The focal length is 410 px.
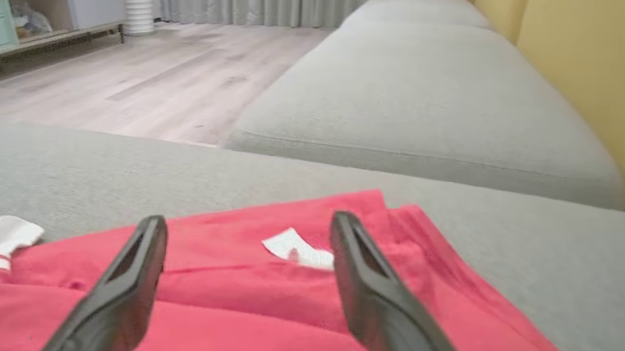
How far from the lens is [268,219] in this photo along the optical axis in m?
0.296

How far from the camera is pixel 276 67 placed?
2.350 metres

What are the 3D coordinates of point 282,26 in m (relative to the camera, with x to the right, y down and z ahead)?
(-0.278, -1.323, 3.671)

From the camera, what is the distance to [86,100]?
1746mm

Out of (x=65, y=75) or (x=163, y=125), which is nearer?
(x=163, y=125)

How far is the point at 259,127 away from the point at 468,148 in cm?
28.8

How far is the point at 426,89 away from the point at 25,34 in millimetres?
2522

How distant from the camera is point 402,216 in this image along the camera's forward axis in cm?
28.6

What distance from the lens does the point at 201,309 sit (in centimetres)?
20.6

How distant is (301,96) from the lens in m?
0.691

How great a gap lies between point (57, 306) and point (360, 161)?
44.9 cm

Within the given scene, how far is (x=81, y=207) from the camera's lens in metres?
0.321

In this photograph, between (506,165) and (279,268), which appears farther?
(506,165)

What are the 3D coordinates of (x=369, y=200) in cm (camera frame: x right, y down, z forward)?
(4.0, 1.9, 30.6)

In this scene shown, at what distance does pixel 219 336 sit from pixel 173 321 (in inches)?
1.05

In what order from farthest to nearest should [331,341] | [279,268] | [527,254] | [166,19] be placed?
[166,19]
[527,254]
[279,268]
[331,341]

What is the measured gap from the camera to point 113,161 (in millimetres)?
407

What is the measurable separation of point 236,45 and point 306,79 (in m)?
2.325

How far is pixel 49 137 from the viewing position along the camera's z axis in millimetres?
461

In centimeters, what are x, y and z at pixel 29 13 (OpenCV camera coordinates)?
(-172.4, -100.9, 226.9)

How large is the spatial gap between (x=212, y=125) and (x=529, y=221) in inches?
51.60

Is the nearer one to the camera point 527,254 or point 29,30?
point 527,254

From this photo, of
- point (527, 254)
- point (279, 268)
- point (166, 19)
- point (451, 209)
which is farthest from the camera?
point (166, 19)
